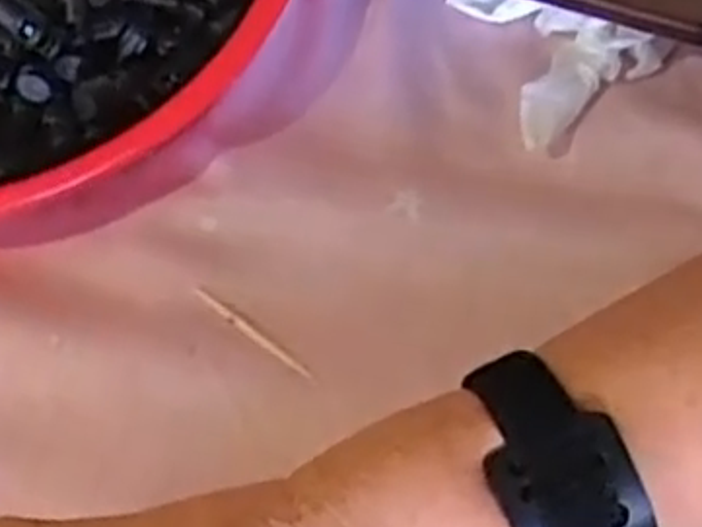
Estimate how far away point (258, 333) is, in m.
0.385
